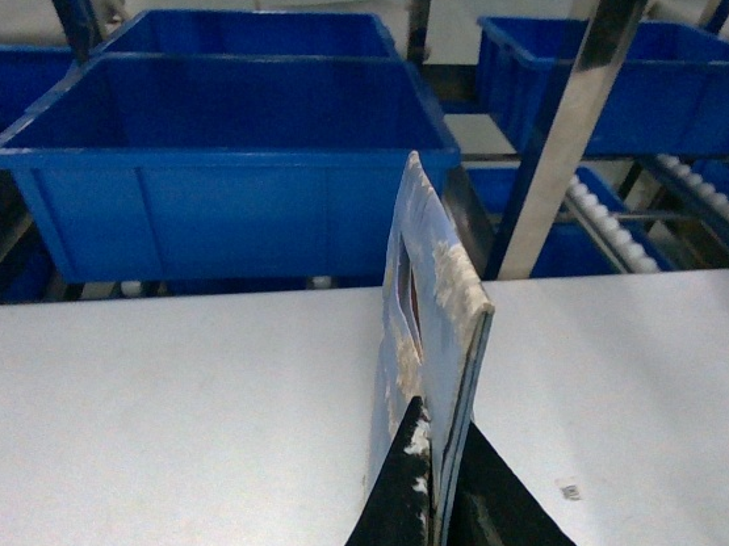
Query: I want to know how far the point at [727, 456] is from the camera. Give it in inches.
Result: About 18 inches.
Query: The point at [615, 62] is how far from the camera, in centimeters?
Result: I'd say 40 centimeters.
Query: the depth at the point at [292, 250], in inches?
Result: 24 inches or so.
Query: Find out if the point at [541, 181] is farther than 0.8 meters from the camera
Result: No.
